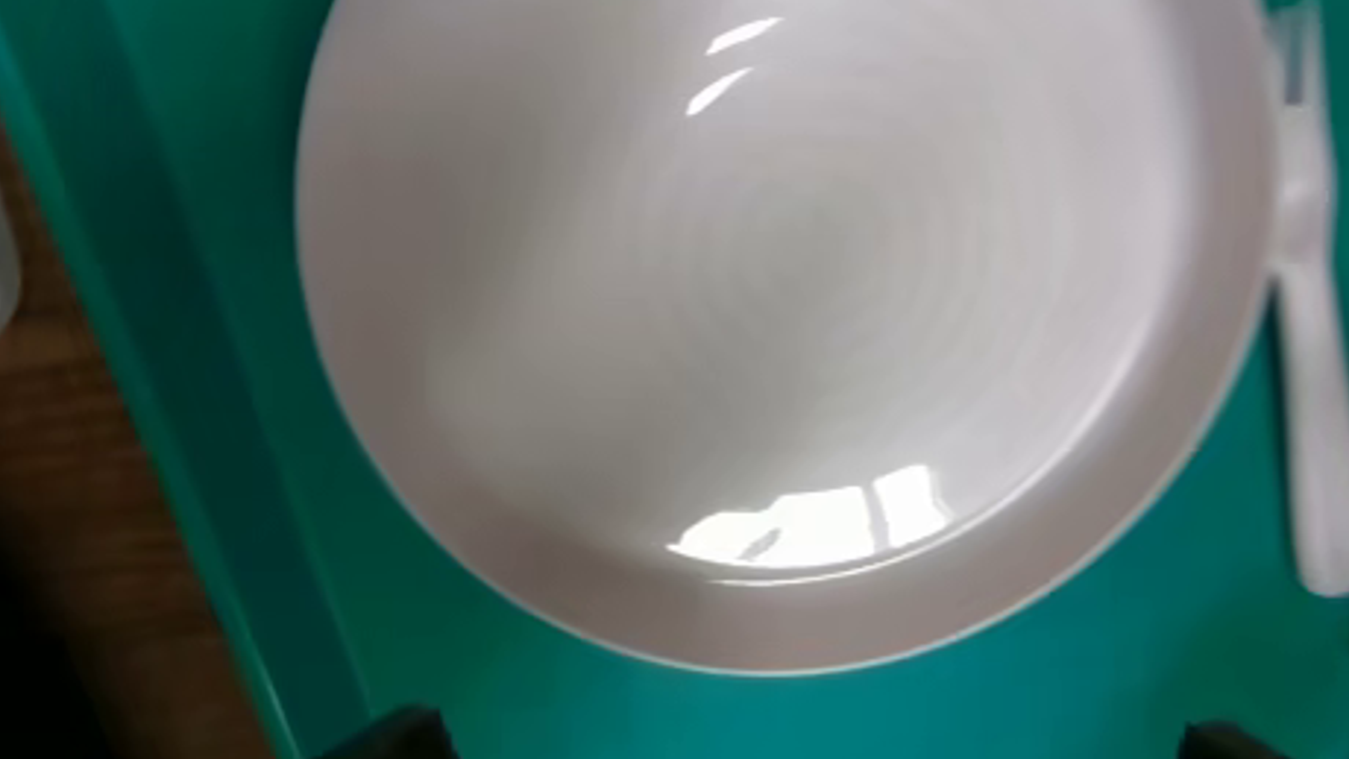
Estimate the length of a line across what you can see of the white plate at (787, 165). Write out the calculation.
Physical span ≈ 18.6 cm
Edge pixels: (303, 281), (1262, 281)
Apparent span = 1262 − 303 = 959 px
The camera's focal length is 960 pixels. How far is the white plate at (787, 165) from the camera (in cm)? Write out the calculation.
Distance from the camera = focal length × physical span ÷ apparent span = 960 × 18.6 ÷ 959 = 18.6 cm
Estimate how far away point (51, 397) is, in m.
0.186
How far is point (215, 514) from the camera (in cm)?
18.7
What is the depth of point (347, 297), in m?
0.171
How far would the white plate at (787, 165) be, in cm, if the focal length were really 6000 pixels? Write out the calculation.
Distance from the camera = focal length × physical span ÷ apparent span = 6000 × 18.6 ÷ 959 = 116.4 cm
